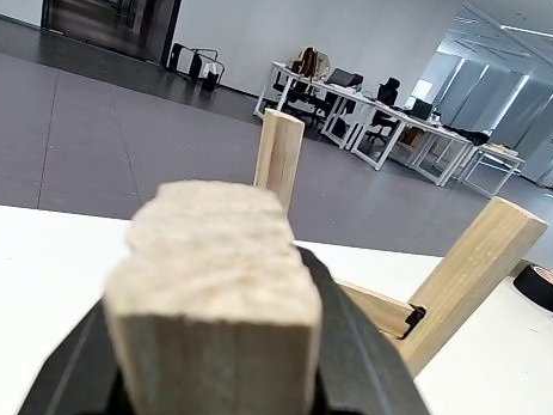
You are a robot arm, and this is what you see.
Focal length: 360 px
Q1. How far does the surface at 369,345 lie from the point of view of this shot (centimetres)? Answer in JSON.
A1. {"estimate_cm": 6.1}

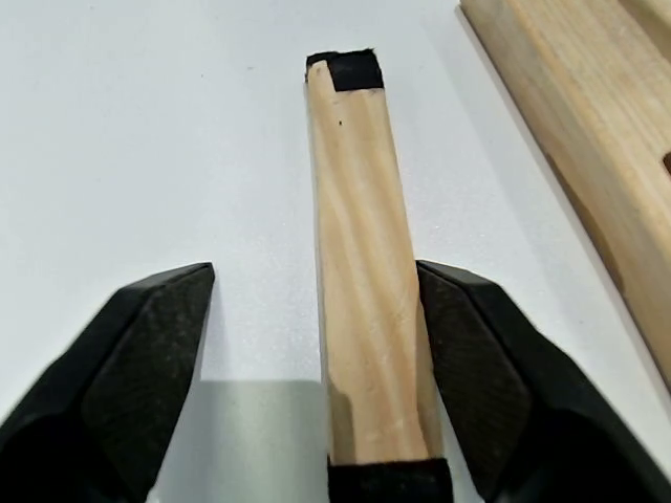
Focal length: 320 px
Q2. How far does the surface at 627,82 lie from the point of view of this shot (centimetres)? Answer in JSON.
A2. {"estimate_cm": 10.2}

